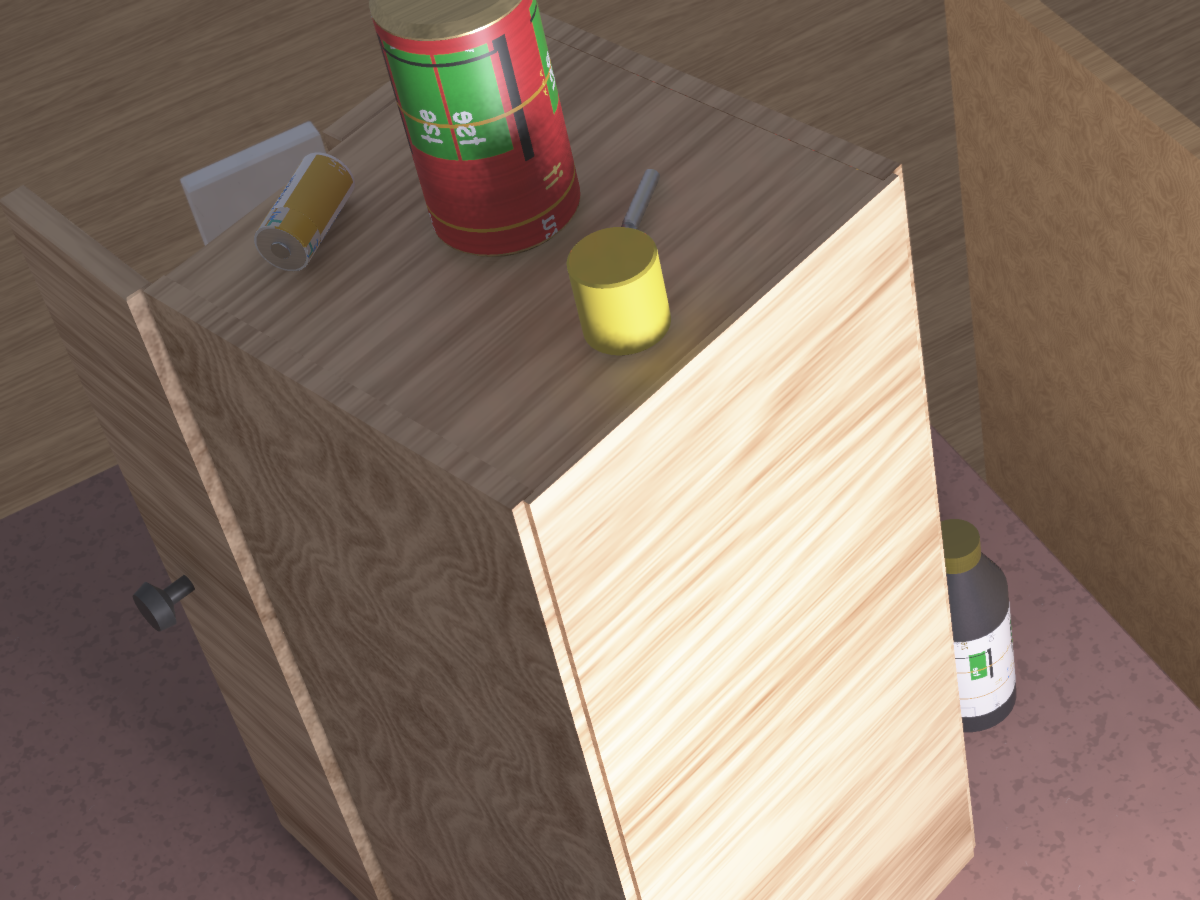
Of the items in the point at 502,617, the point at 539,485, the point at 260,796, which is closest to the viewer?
the point at 539,485

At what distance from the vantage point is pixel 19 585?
65.48 inches

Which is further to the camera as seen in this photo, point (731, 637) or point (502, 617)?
point (731, 637)

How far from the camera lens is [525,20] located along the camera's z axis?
37.94 inches

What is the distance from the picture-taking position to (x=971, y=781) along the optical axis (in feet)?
4.638

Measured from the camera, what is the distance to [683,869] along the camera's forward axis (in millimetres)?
1134

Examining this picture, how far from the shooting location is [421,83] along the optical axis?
38.10 inches

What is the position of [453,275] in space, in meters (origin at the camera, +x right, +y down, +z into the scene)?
(-0.062, -0.074, 1.030)

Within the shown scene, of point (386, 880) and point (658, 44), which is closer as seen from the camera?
point (386, 880)

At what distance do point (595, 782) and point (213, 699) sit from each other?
565 mm

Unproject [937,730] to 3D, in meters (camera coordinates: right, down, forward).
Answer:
(0.178, 0.148, 1.275)

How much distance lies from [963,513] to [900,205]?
0.554 metres

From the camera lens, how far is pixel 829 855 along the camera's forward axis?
1.242 m

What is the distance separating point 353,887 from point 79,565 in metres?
0.372

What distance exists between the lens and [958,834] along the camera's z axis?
1.350m

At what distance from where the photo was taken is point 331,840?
1.389 meters

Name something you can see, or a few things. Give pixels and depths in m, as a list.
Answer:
- can [481,120]: 0.977 m

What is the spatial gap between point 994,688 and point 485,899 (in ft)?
1.115
